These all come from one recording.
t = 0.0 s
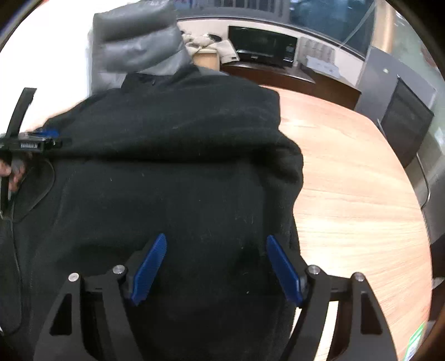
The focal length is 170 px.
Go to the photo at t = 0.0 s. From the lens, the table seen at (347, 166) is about 24.1 centimetres away.
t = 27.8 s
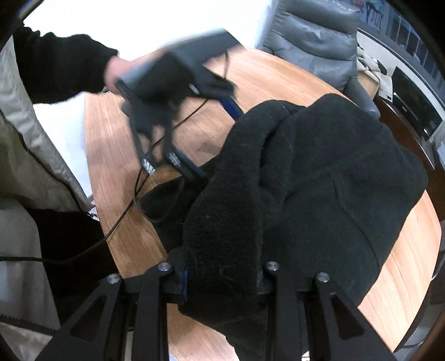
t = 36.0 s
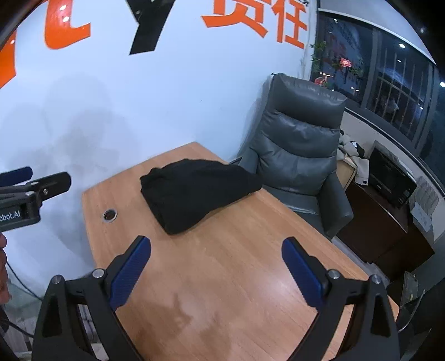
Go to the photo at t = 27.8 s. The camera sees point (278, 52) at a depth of 80.5 centimetres.
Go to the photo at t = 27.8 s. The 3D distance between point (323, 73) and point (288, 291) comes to 126.5 centimetres.
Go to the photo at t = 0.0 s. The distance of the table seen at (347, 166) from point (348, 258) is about 16.4 centimetres.
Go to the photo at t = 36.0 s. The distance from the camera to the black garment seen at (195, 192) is 54.7 centimetres.
